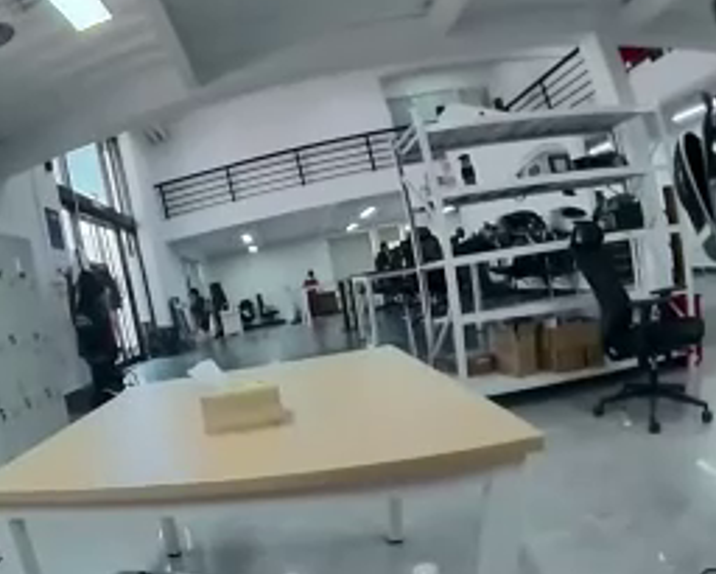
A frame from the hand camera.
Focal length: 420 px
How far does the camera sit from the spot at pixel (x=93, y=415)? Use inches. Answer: 38.4 inches from the camera.
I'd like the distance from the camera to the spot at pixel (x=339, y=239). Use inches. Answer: Maybe 238.1 inches.
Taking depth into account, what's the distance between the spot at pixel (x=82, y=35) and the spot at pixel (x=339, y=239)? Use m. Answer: Approximately 4.280 metres.
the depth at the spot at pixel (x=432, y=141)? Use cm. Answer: I'd say 304.0 centimetres.
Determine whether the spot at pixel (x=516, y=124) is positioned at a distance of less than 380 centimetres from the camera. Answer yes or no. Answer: yes
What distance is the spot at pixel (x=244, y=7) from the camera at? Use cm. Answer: It's roughly 251.7 centimetres from the lens.
